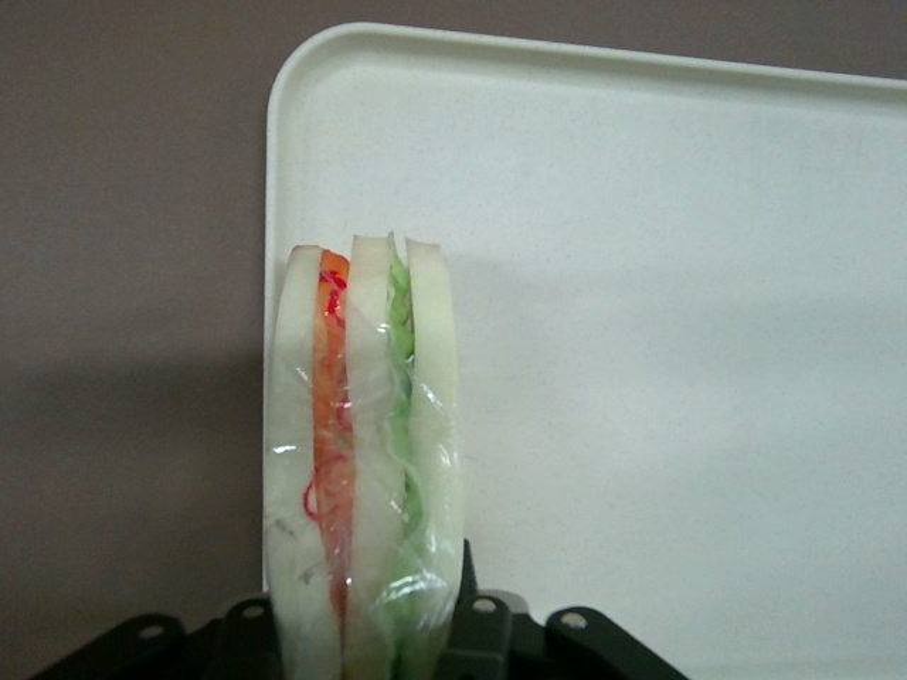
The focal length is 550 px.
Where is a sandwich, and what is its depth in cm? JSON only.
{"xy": [362, 466], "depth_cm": 12.2}
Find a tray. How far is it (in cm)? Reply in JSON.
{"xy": [652, 285], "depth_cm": 21.8}
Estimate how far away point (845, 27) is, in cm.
22.2
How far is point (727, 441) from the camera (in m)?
0.229
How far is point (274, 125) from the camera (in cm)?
19.0
